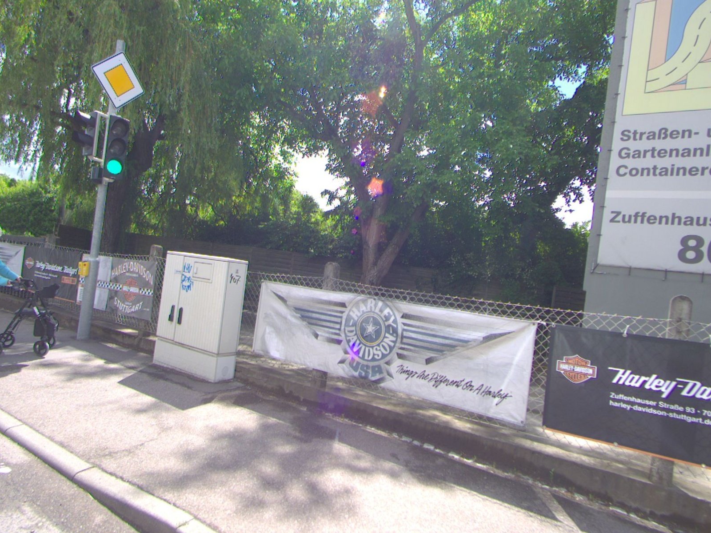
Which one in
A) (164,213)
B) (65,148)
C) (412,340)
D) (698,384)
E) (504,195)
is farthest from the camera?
(164,213)

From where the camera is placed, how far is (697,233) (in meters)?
7.29

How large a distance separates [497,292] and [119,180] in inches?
473

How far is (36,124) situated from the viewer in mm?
14775

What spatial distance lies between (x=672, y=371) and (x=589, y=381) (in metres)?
0.52

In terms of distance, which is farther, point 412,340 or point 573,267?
point 573,267

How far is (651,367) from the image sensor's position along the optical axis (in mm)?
3127

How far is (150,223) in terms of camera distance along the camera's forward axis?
21.8 m

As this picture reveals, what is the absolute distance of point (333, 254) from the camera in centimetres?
1646

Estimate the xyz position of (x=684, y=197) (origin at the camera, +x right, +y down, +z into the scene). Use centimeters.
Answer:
(547, -109, 743)

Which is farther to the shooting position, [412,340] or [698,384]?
[412,340]

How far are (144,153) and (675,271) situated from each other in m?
16.9

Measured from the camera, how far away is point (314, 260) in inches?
651

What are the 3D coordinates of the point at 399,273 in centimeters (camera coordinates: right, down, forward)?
(156, 24, 1576)

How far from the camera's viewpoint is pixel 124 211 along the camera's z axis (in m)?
17.7

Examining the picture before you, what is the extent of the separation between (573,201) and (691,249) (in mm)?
7687

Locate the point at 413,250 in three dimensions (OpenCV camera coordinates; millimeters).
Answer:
(2008, -518, 15350)

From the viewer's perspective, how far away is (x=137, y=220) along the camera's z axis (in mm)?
18860

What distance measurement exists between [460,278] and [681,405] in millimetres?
12067

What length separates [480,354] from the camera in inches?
147

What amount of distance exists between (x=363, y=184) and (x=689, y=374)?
42.5 feet

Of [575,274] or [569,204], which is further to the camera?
[575,274]

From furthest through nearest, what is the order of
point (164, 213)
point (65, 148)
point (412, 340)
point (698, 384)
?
point (164, 213)
point (65, 148)
point (412, 340)
point (698, 384)
